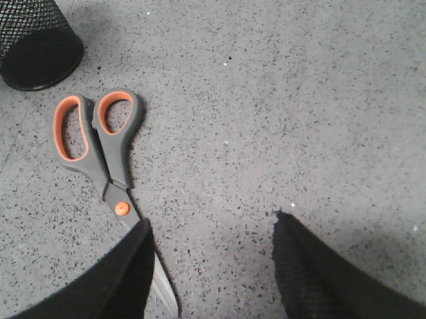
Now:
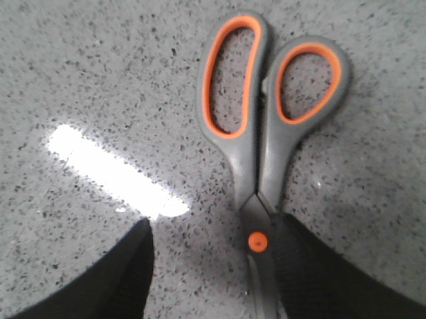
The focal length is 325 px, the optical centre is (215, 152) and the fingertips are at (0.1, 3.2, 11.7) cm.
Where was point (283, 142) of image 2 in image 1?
[114, 145]
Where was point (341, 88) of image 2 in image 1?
[135, 105]
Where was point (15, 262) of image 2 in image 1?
out of view
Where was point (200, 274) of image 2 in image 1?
[93, 257]
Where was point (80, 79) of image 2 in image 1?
out of view
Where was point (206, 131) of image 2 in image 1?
[64, 162]
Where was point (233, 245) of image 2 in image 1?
[111, 225]
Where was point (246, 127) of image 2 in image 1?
[89, 147]
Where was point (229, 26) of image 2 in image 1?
[62, 106]
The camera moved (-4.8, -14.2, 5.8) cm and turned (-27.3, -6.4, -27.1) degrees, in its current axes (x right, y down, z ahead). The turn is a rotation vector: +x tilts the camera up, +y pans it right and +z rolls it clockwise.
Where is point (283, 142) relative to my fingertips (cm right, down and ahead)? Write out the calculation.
In image 1: (114, 145)
Lens distortion: small
Corrected for the turn = (114, 145) rotated by (27.3, 6.4, 27.1) degrees = (195, -62)
Parallax in y = -62 - 142 = -204 px
Pixels from centre = -62 - 152 = -214 px
Depth = (focal length * move down - pixels from centre * move ahead) / parallax = (325 * (-14.2) - (-214) * 5.8) / (-204) = (-4615 - (-1241.2)) / (-204) = -3373.8 / (-204) = 16.5 cm
Right of the camera = (x - centre x) * depth / focal length = (283 - 215) * 16.5 / 325 = 3.5 cm
Down from the camera = (y - centre y) * depth / focal length = (142 - 152) * 16.5 / 325 = -0.5 cm
Offset = (right, down, depth) - fingertips = (3.5, -0.5, 16.5) - (0.1, 3.2, 11.7) = (3.4, -3.7, 4.8) cm
Between the fingers? no
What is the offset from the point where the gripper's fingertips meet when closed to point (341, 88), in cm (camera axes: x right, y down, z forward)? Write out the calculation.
In image 1: (135, 105)
Lens distortion: small
Corrected for the turn = (135, 105) rotated by (27.3, 6.4, 27.1) degrees = (236, -104)
Parallax in y = -104 - 88 = -192 px
Pixels from centre = -104 - 152 = -256 px
Depth = (focal length * move down - pixels from centre * move ahead) / parallax = (325 * (-14.2) - (-256) * 5.8) / (-192) = (-4615 - (-1484.8)) / (-192) = -3130.2 / (-192) = 16.3 cm
Right of the camera = (x - centre x) * depth / focal length = (341 - 215) * 16.3 / 325 = 6.3 cm
Down from the camera = (y - centre y) * depth / focal length = (88 - 152) * 16.3 / 325 = -3.2 cm
Offset = (right, down, depth) - fingertips = (6.3, -3.2, 16.3) - (0.1, 3.2, 11.7) = (6.2, -6.4, 4.6) cm
Between the fingers? no
